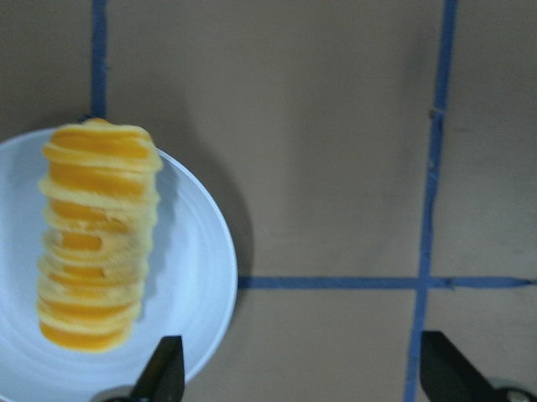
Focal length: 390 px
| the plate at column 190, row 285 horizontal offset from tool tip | Left: 7.1 cm |
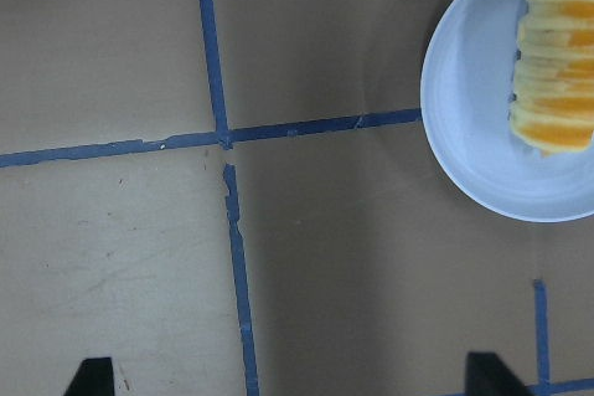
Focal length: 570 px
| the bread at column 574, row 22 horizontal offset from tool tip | Right: 21.2 cm |
